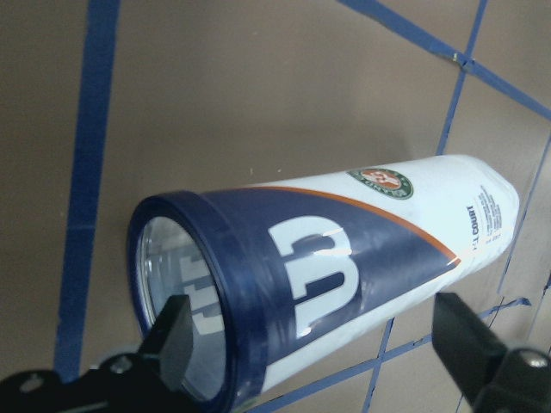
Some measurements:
Check: point [384, 283] nearer than 9 inches to camera? Answer: yes
distance from camera to point [136, 158]? Give it in inches. Answer: 6.0
Between point [103, 110] and point [112, 337], which is at greater depth? Answer: point [112, 337]
how far apart point [384, 283] and point [112, 337]
Give it in inches. Answer: 4.5
In terms of depth, which comes first from the camera: point [307, 151] or point [201, 59]? Answer: point [201, 59]
what depth is point [100, 69] at
Give it in inches. Answer: 5.3
